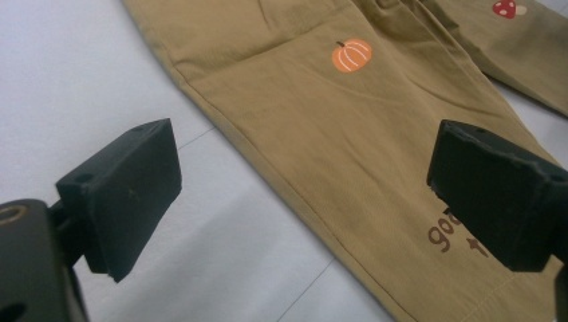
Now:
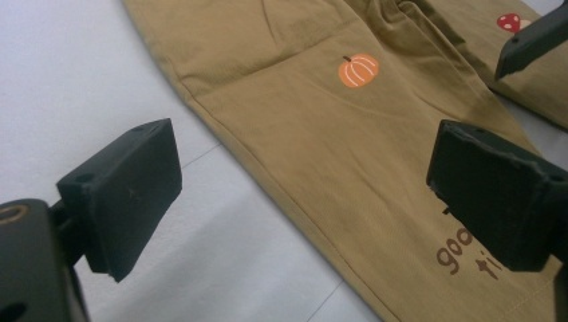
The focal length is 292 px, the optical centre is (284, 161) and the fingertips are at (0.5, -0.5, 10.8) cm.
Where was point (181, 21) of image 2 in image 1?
[174, 8]
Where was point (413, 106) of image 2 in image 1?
[406, 90]
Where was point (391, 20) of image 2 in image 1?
[385, 6]
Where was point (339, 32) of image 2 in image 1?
[333, 18]
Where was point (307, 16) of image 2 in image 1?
[300, 2]
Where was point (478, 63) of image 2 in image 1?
[472, 48]
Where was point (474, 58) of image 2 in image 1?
[468, 42]
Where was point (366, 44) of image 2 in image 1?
[359, 30]
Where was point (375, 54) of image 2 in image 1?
[369, 39]
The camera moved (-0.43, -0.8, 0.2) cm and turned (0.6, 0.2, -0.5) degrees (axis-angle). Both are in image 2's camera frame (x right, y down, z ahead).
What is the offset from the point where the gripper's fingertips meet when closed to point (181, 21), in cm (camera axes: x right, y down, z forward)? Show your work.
Match in image 1: (174, 8)
Lens distortion: small
Without the rotation = (174, 8) rotated by (-0.6, -0.2, 0.5) degrees = (175, 11)
Disparity in y = 11 − 21 = -10 px
Pixels from centre = 11 − 161 = -150 px
Depth = (focal length × move down − pixels from centre × move ahead) / disparity = (292 × (-0.8) − (-150) × 0.2) / (-10) = (-233.6 − (-30)) / (-10) = -203.6 / (-10) = 20.4 cm
Right of the camera = (x − centre x) × depth / focal length = (181 − 284) × 20.4 / 292 = -7.2 cm
Down from the camera = (y − centre y) × depth / focal length = (21 − 161) × 20.4 / 292 = -9.8 cm
From the fingertips = (right, down, depth) − fingertips = (-7.2, -9.8, 20.4) − (0.5, -0.5, 10.8) = (-7.7, -9.3, 9.6) cm
Is that point where the fingertips would close? no
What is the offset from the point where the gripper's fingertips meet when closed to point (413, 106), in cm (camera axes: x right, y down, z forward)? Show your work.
Match in image 1: (406, 90)
Lens distortion: small
Without the rotation = (406, 90) rotated by (-0.6, -0.2, 0.5) degrees = (405, 94)
Disparity in y = 94 − 106 = -12 px
Pixels from centre = 94 − 161 = -67 px
Depth = (focal length × move down − pixels from centre × move ahead) / disparity = (292 × (-0.8) − (-67) × 0.2) / (-12) = (-233.6 − (-13.4)) / (-12) = -220.2 / (-12) = 18.3 cm
Right of the camera = (x − centre x) × depth / focal length = (413 − 284) × 18.3 / 292 = 8.1 cm
Down from the camera = (y − centre y) × depth / focal length = (106 − 161) × 18.3 / 292 = -3.4 cm
From the fingertips = (right, down, depth) − fingertips = (8.1, -3.4, 18.3) − (0.5, -0.5, 10.8) = (7.6, -2.9, 7.5) cm
Is that point where the fingertips would close? no
